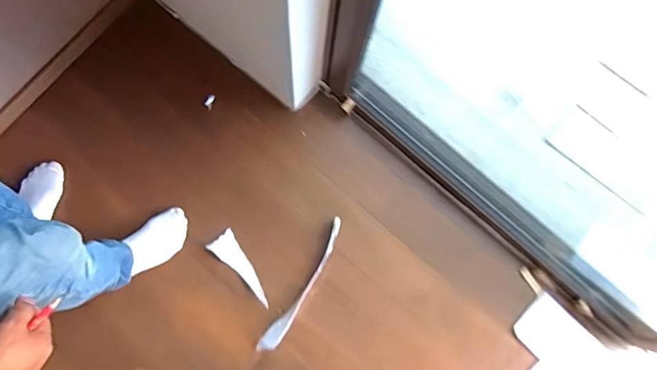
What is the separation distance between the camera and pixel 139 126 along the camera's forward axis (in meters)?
1.16

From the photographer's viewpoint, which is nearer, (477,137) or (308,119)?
(308,119)

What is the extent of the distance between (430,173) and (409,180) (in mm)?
54

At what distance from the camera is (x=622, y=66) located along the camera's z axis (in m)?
1.25

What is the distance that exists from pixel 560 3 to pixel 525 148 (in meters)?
0.58

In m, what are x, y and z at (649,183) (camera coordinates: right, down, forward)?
(0.801, -0.004, 1.194)

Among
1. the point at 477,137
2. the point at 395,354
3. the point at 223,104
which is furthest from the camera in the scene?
the point at 477,137

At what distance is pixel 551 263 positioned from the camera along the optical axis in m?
1.12

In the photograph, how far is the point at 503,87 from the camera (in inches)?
53.61

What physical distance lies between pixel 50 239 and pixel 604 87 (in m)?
1.31

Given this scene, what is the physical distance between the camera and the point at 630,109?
122.8cm

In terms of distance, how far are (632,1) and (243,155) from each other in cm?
111.2

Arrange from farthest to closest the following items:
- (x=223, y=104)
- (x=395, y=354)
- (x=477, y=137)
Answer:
(x=477, y=137) > (x=223, y=104) > (x=395, y=354)

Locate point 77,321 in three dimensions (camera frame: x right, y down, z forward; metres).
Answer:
(-0.604, 0.327, 1.124)

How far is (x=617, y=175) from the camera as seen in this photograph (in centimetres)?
121.3

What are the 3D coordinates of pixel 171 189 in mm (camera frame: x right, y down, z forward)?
(-382, 12, 1142)

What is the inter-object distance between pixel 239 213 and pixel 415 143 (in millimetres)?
470

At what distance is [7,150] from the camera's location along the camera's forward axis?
110.5cm

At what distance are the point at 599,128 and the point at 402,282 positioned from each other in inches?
25.92

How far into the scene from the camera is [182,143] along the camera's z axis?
1.17 metres

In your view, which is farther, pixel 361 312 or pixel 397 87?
pixel 397 87

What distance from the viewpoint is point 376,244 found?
1.16 m
